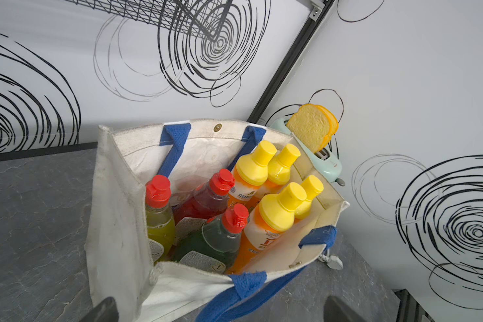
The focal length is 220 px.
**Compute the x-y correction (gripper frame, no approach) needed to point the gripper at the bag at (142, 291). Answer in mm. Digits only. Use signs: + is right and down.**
[-53, 43]

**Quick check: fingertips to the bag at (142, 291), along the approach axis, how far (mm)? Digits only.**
39

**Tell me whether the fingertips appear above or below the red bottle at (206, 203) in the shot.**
Below

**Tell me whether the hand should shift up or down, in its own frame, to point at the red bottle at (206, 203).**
down

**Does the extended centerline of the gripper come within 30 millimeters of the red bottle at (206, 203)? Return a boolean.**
False

